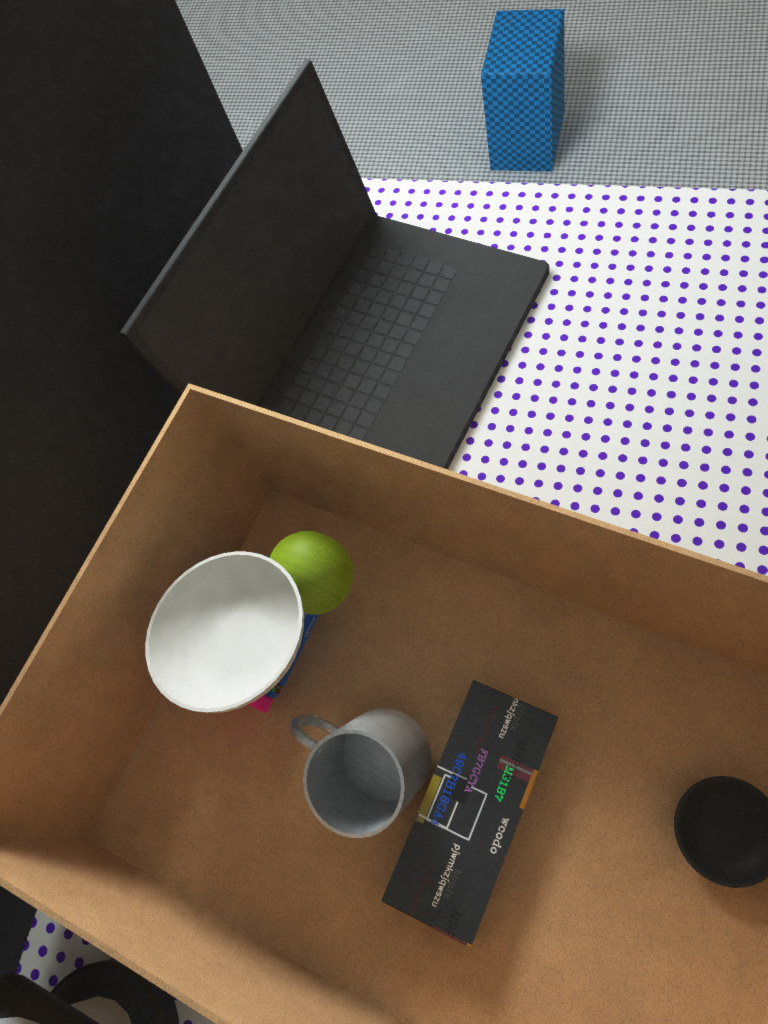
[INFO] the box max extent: 19.8 cm
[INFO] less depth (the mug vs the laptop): the mug
